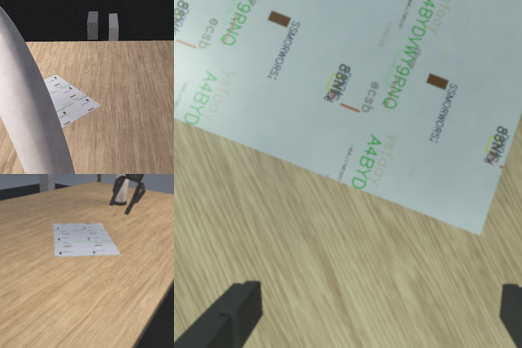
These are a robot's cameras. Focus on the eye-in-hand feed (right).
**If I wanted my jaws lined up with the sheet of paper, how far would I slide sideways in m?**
left by 0.030 metres

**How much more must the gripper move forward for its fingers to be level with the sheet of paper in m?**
0.115 metres

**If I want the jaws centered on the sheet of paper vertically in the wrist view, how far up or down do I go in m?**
up by 0.097 metres

